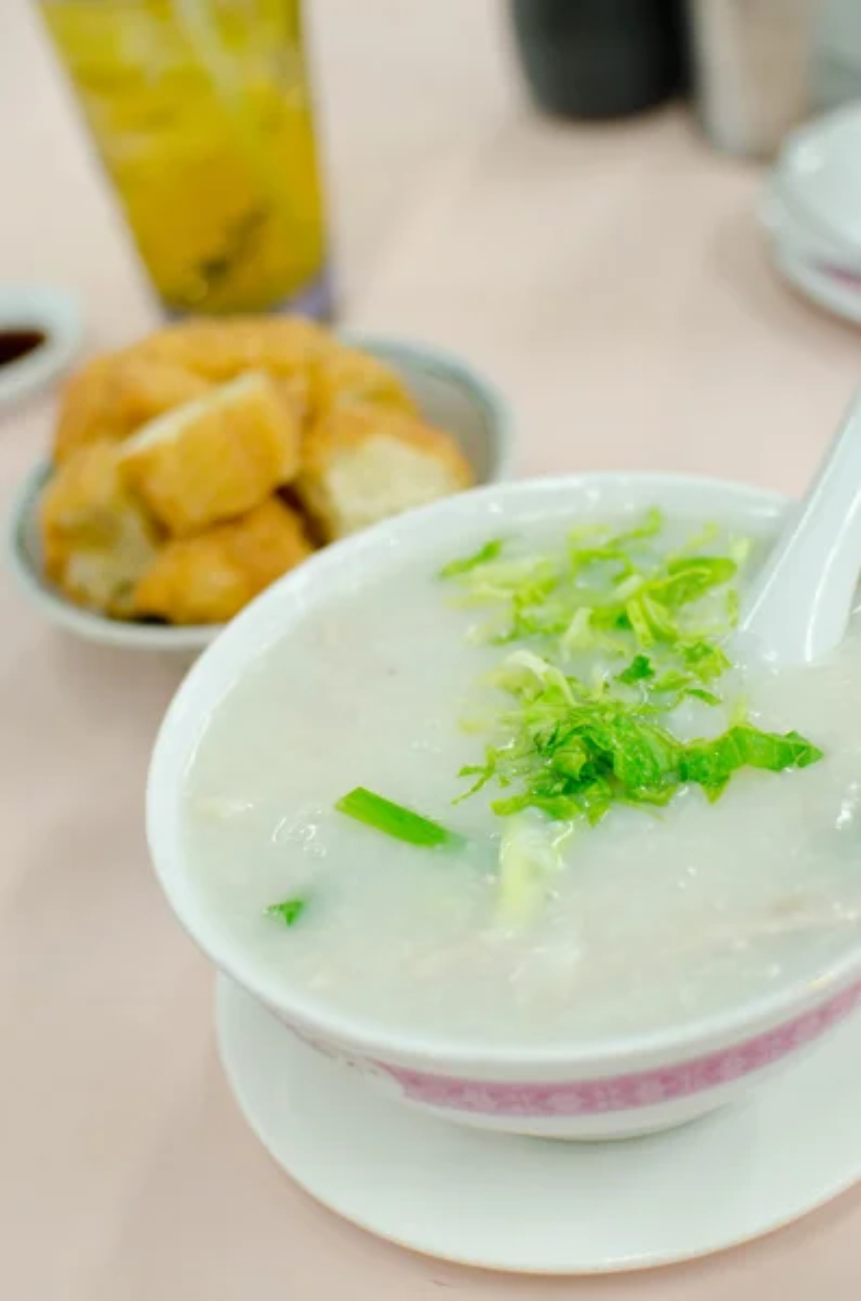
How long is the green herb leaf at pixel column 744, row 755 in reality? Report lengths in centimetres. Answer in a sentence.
I make the green herb leaf at pixel column 744, row 755 about 2.7 centimetres.
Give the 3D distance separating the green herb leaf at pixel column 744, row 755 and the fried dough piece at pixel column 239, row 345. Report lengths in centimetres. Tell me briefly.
Best guess: 24.5 centimetres.
